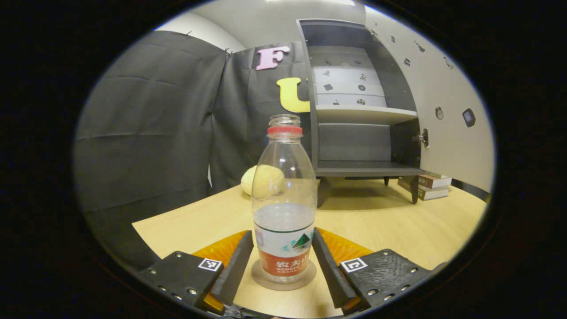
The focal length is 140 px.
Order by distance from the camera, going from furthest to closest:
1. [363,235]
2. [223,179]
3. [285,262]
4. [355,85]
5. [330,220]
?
[223,179]
[355,85]
[330,220]
[363,235]
[285,262]

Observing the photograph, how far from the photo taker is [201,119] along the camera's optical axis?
827mm

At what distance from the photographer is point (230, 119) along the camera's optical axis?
2.942 ft

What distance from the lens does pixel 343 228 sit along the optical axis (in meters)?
0.311

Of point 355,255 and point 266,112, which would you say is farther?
point 266,112

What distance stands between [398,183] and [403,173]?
365mm

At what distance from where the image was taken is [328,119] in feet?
1.744

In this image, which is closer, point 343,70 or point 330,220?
point 330,220

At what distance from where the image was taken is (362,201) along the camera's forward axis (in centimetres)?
46.3

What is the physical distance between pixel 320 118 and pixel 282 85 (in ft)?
1.703

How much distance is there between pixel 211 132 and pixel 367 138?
999mm

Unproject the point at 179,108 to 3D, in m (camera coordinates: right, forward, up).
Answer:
(-0.669, 0.664, 0.384)

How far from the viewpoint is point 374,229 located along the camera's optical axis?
10.70 inches

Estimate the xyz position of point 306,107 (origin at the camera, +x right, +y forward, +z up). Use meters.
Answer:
(0.145, 0.784, 0.369)

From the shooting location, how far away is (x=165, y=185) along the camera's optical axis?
1.986 ft

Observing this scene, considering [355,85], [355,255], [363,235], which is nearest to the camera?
[355,255]

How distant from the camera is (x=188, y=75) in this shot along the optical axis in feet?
2.119

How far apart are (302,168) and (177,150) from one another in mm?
884

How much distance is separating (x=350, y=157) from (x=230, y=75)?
3.699ft

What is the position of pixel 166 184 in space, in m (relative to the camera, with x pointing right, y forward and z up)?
(-0.693, 0.611, -0.159)

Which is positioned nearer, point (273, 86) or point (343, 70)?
point (343, 70)

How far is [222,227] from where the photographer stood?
12.84 inches

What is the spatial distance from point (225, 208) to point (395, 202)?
0.649 m
